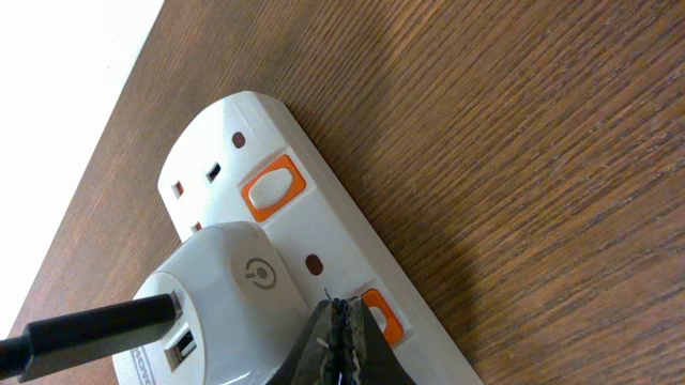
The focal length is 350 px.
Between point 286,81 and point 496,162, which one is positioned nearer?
point 496,162

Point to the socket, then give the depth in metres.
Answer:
(333, 231), 0.108 metres

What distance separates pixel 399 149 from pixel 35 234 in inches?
12.90

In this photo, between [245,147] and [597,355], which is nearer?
[597,355]

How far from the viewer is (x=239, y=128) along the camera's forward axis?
12.8 centimetres

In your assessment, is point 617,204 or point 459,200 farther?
point 459,200

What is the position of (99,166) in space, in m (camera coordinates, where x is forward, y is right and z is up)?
(0.252, -0.176, 0.018)

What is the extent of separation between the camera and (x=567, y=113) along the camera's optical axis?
92 millimetres

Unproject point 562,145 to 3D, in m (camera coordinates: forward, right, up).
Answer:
(0.092, 0.060, 0.012)

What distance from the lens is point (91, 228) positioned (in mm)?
258

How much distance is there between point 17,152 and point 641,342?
0.327 meters

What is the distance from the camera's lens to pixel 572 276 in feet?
0.298

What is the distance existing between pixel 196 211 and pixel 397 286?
0.085 metres

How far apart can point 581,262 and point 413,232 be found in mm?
47

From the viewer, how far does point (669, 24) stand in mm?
81

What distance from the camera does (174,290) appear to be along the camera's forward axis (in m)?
0.088

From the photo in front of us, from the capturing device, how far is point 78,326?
71mm

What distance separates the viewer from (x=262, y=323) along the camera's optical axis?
0.269 ft
